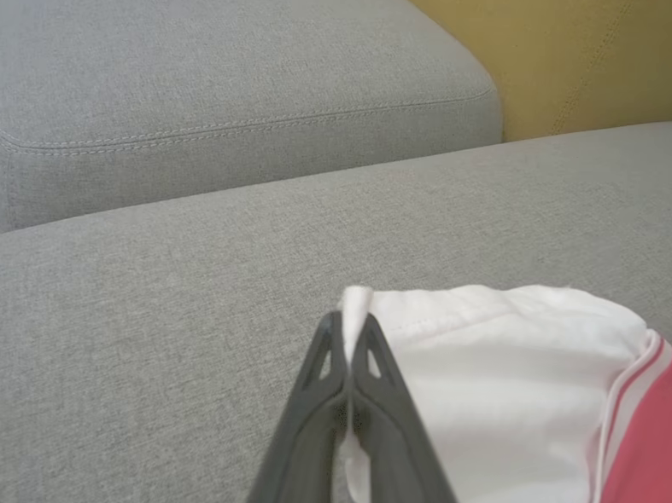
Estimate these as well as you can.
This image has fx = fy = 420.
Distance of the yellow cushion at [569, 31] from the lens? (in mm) Roughly 480 mm
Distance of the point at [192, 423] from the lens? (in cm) Roughly 15.1 cm
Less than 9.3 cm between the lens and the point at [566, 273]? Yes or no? No
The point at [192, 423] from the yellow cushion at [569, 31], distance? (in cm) Roughly 55.5 cm
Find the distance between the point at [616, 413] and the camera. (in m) Roughly 0.150 m
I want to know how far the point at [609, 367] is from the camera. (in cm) Roughly 14.6 cm
